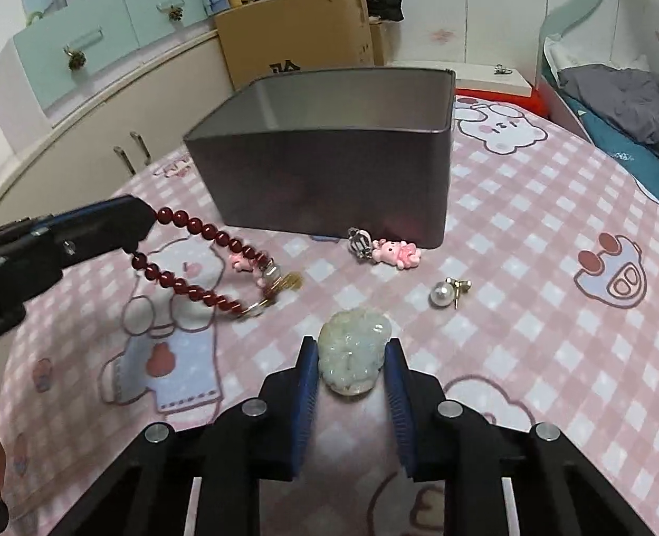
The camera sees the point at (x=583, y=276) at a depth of 13.5 cm.
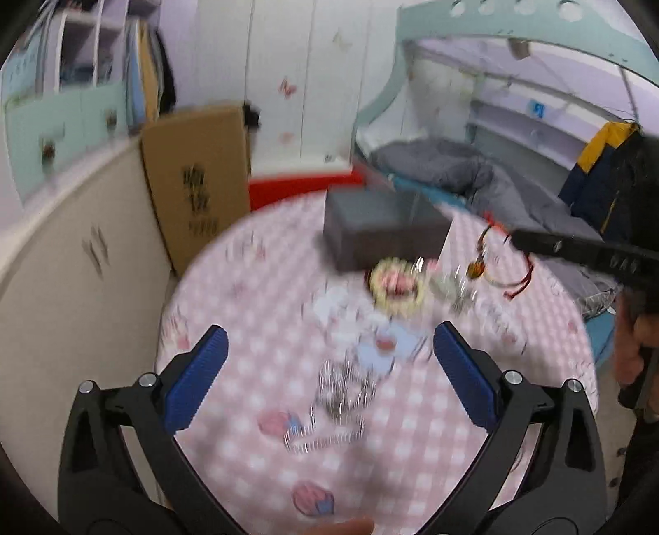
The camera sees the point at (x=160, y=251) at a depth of 101.2 cm.
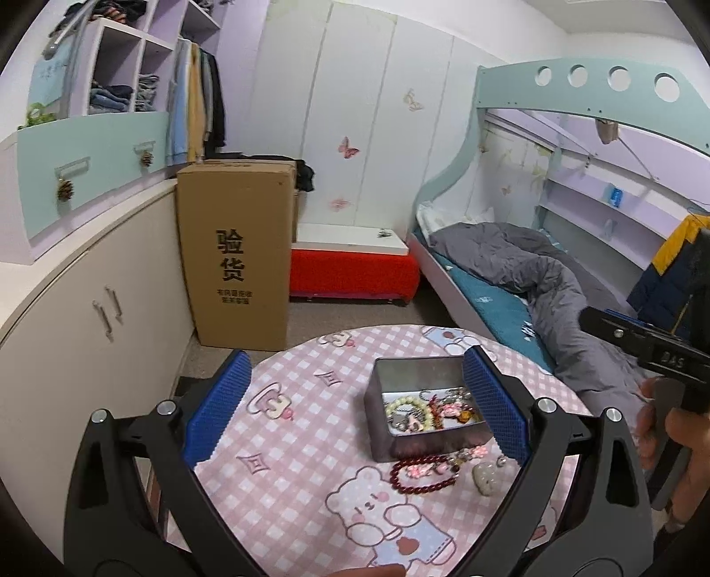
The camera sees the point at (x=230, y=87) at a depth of 111.7 cm.
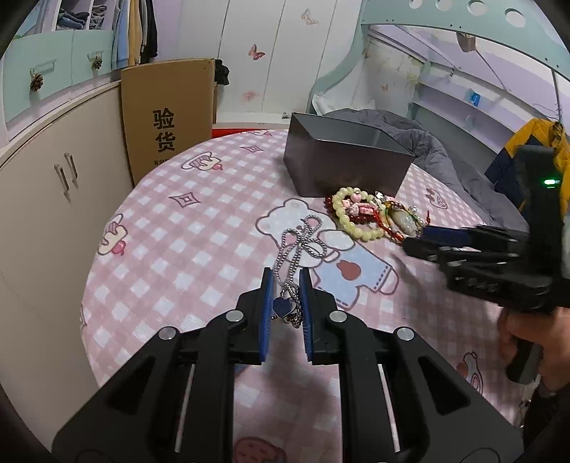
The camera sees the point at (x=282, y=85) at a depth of 150.4 cm.
